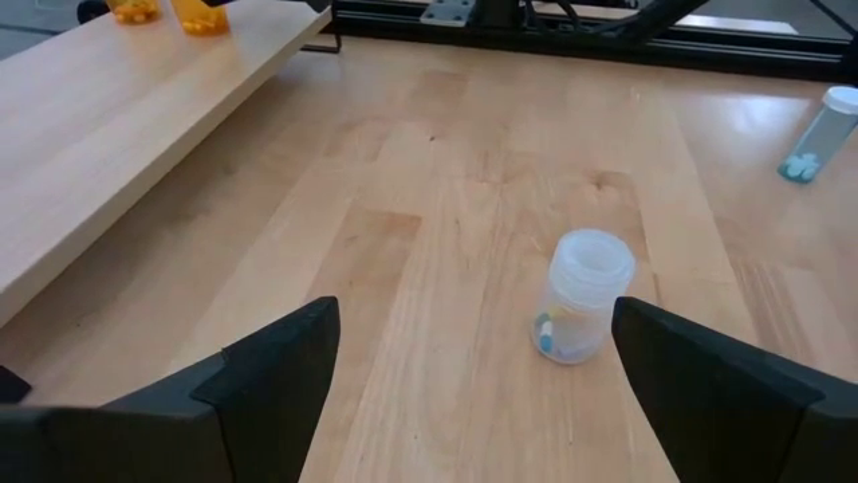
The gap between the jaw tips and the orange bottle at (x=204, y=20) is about 393 millimetres.
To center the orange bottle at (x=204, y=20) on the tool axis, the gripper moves 207 millimetres to the left and 111 millimetres up.
